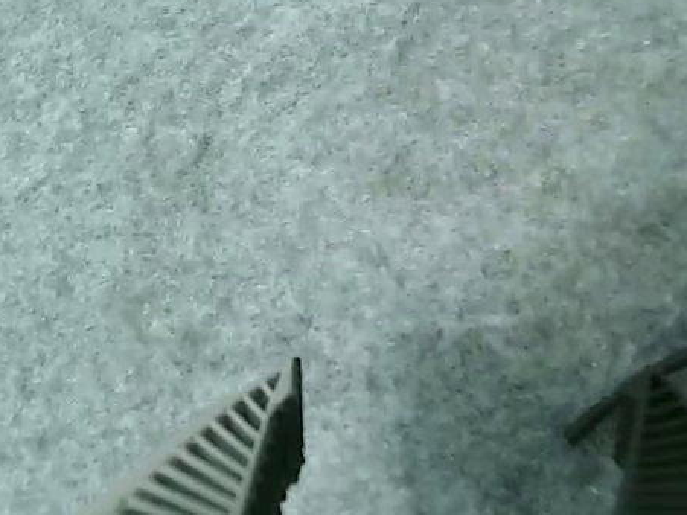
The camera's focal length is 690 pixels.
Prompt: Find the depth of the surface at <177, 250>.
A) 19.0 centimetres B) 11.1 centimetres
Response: A

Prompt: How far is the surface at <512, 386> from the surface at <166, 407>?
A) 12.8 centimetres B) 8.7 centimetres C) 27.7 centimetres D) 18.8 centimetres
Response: B

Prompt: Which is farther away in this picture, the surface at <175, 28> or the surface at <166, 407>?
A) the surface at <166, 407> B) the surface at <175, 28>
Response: B

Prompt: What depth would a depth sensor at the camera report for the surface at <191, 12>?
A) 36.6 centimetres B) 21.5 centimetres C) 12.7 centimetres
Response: B

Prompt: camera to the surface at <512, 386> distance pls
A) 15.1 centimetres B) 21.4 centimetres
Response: A

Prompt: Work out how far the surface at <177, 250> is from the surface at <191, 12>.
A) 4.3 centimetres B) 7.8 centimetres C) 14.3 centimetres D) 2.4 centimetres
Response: B

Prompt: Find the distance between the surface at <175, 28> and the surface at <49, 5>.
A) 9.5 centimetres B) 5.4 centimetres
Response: B

